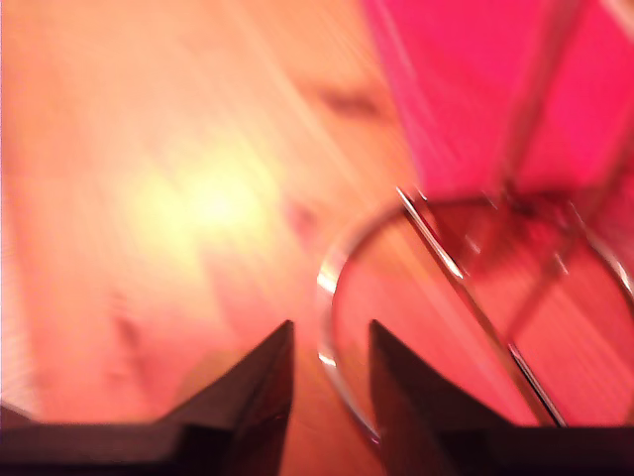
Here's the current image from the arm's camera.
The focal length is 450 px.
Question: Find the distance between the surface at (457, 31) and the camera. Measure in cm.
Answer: 27.9 centimetres

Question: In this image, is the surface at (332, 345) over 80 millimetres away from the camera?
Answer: Yes

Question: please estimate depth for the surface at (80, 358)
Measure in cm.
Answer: 19.9 centimetres

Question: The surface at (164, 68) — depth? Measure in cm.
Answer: 29.1 centimetres

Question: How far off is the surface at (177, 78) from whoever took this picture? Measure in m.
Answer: 0.285 metres

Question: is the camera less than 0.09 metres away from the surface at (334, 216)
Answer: No

